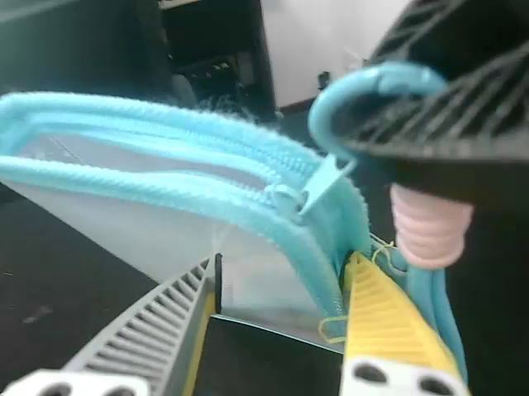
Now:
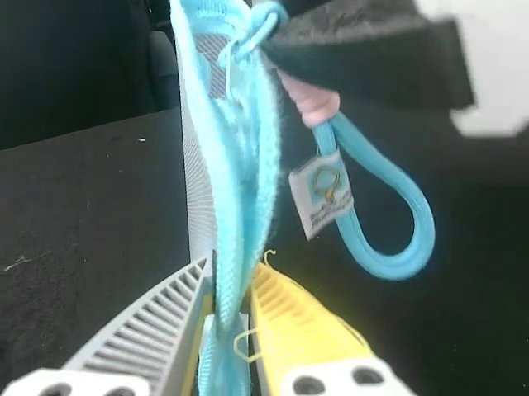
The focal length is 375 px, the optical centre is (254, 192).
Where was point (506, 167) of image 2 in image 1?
out of view
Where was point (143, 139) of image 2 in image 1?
hidden
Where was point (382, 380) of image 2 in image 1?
on the gripper
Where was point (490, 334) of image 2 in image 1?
out of view
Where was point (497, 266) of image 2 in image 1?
out of view
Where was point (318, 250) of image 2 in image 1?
hidden
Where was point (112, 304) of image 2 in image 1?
hidden
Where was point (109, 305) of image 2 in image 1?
hidden
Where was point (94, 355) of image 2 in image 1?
on the gripper
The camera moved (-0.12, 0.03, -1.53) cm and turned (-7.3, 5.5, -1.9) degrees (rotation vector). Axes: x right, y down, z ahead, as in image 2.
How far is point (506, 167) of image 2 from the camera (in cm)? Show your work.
Same point in image 1: out of view, so can't triangulate
Estimated depth ≈ 34.9 cm
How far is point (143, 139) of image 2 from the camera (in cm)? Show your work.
Same point in image 1: hidden, so can't triangulate
Estimated depth ≈ 44.0 cm
